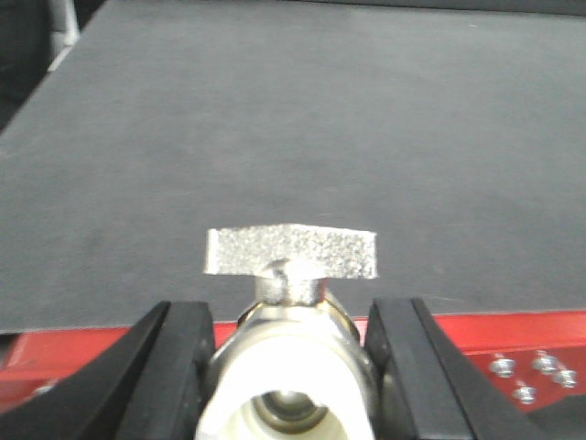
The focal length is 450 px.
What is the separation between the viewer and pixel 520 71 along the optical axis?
31.60 inches

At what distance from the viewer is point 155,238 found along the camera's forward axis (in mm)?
423

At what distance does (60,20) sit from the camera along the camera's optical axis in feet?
4.121

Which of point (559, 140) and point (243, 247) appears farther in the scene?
point (559, 140)

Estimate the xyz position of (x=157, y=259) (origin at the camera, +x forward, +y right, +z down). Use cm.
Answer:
(40.2, -11.1, 5.3)

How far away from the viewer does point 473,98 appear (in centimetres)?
70.0

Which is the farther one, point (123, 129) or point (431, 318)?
point (123, 129)

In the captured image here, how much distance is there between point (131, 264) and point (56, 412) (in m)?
0.338

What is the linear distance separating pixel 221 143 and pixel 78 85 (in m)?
0.264

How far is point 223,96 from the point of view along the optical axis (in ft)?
2.110

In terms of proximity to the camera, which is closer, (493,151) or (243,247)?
(243,247)

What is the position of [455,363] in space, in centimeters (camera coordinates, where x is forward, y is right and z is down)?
(9.0, 3.4, 3.2)

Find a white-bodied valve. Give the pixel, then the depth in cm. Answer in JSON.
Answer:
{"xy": [291, 274], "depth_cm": 11.5}

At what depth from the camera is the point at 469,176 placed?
1.740 ft

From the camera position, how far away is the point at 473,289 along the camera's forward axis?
1.291ft

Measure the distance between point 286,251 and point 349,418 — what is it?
93 millimetres

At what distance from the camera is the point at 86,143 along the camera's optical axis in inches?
21.35

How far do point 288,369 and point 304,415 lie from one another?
0.023 m
